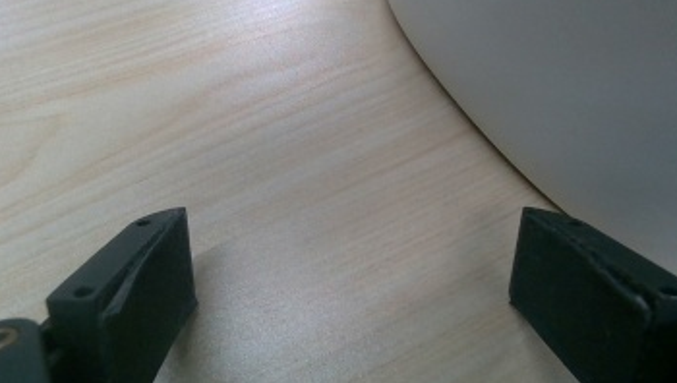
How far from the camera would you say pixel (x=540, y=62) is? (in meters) Pixel (x=540, y=62) sits about 0.110 m away.
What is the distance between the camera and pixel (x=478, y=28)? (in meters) 0.122 m.
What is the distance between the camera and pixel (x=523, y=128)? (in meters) It's about 0.123 m away.
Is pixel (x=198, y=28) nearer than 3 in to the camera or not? No
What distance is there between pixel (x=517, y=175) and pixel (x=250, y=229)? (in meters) It comes to 0.081 m.
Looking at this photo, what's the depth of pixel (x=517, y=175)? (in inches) Approximately 5.1 in.
